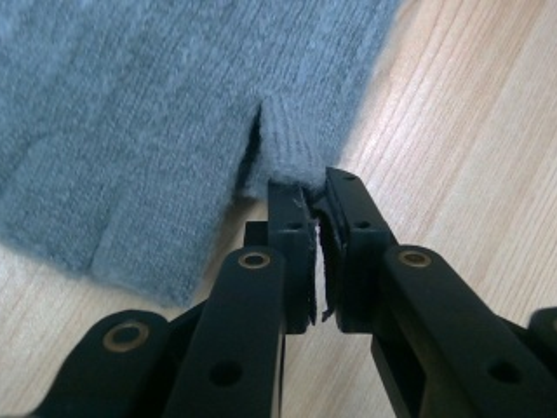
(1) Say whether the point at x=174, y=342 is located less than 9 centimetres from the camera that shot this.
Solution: yes
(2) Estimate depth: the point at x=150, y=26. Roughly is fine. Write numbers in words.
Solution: ten centimetres
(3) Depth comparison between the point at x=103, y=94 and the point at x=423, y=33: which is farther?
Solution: the point at x=423, y=33
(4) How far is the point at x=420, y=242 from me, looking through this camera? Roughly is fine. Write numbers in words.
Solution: twelve centimetres
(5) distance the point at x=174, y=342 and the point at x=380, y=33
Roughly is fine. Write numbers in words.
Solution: eleven centimetres
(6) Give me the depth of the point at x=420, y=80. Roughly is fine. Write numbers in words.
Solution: twelve centimetres
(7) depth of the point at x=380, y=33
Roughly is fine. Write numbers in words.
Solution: twelve centimetres
